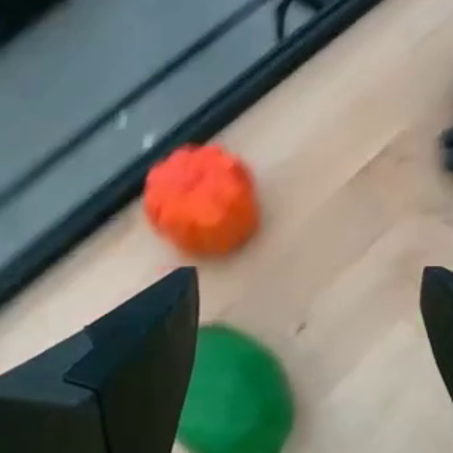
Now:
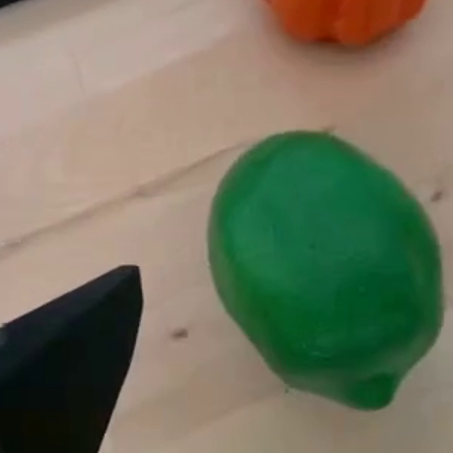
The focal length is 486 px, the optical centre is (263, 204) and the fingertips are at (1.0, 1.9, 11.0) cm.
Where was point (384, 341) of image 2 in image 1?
[254, 435]
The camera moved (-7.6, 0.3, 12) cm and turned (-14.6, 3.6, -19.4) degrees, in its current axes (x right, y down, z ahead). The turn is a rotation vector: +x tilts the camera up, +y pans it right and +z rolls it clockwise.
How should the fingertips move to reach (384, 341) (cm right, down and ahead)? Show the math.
Same point in image 1: (254, 435)
Lens distortion: small
Corrected for the turn = (254, 435) rotated by (14.6, -3.6, 19.4) degrees = (175, 281)
Shift in x = 175 - 384 = -209 px
Pixels from centre = 175 - 263 = -88 px
Depth = (focal length * move right - pixels from centre * move ahead) / shift = (486 * (-7.6) - (-88) * 12) / (-209) = (-3693.6 - (-1056)) / (-209) = -2637.6 / (-209) = 12.6 cm
Right of the camera = (x - centre x) * depth / focal length = (384 - 263) * 12.6 / 486 = 3.1 cm
Down from the camera = (y - centre y) * depth / focal length = (341 - 204) * 12.6 / 486 = 3.6 cm
Offset = (right, down, depth) - fingertips = (3.1, 3.6, 12.6) - (1.0, 1.9, 11.0) = (2.1, 1.7, 1.6) cm
If I closed now, would that point be between the fingertips? no
